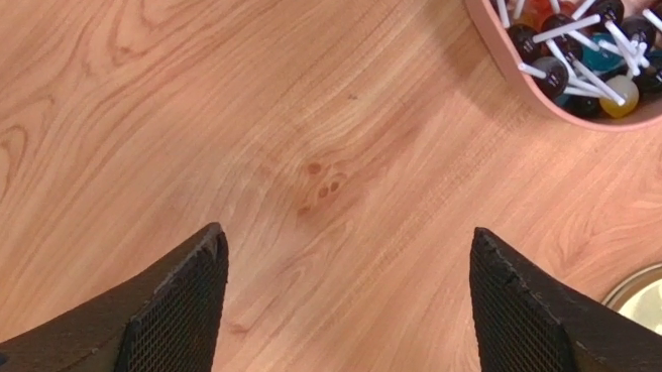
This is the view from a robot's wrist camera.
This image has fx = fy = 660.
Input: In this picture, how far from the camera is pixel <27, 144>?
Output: Approximately 0.28 m.
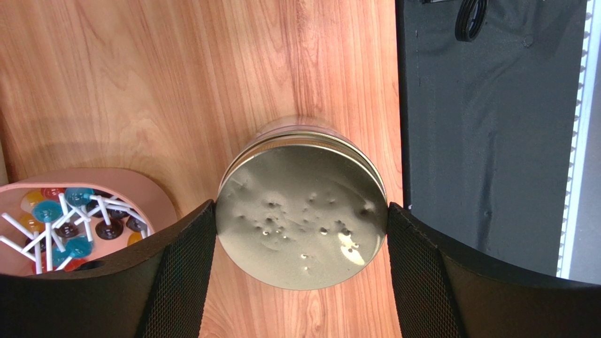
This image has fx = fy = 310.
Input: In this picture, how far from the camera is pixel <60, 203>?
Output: Approximately 0.19 m.
